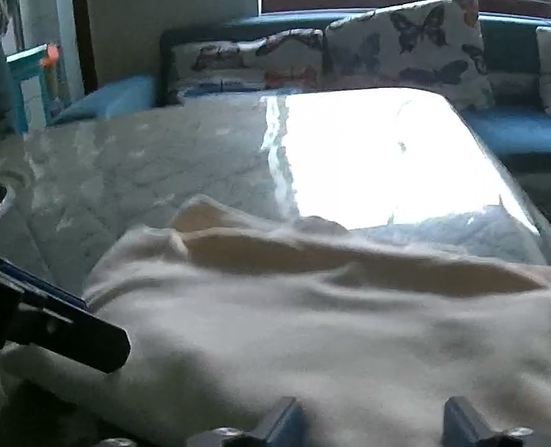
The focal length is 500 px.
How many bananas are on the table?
None
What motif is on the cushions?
Butterflies
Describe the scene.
Some beige fabric lies crumpled on a shiny grey table, with dark gripper parts at the edges of the view. Behind the table is blue seating with pale patterned cushions, and bright light reflects off the tabletop.
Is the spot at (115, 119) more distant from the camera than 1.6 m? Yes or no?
No.
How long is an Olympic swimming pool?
50 metres
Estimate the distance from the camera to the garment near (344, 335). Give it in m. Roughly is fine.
About 0.20 m.
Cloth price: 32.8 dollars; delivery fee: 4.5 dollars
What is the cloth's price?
32.8 dollars
